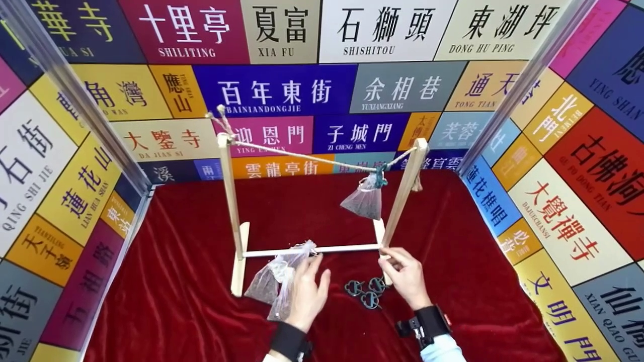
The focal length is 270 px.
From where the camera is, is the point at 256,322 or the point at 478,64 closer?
the point at 256,322

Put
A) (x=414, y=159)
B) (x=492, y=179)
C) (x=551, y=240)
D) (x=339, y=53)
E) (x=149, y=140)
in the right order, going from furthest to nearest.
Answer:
(x=492, y=179)
(x=149, y=140)
(x=551, y=240)
(x=339, y=53)
(x=414, y=159)

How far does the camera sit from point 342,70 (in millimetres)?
704

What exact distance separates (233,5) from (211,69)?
0.171 meters

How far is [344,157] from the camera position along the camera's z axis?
98.8 cm

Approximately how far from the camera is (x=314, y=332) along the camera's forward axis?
0.655 metres

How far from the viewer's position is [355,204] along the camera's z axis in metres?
0.575

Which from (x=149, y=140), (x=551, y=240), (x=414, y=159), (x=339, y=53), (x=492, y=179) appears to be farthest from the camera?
(x=492, y=179)

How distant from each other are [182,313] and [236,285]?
0.145m

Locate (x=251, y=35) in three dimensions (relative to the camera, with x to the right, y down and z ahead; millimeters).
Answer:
(-146, -342, 605)

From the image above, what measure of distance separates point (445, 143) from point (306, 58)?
0.623 metres

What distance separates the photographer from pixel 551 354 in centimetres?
66.8

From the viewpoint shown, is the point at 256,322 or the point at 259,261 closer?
the point at 256,322

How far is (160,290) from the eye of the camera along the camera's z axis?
720mm

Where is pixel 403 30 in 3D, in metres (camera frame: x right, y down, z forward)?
(0.211, -0.372, 0.636)

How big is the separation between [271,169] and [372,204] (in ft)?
1.741

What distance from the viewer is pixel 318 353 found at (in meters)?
0.629

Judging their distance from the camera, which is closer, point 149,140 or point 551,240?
point 551,240

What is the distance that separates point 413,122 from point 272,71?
1.611 ft

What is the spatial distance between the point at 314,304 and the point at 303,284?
1.66 inches

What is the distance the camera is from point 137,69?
662mm

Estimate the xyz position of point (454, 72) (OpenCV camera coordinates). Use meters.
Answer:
(0.395, -0.322, 0.754)

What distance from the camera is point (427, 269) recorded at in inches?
30.74
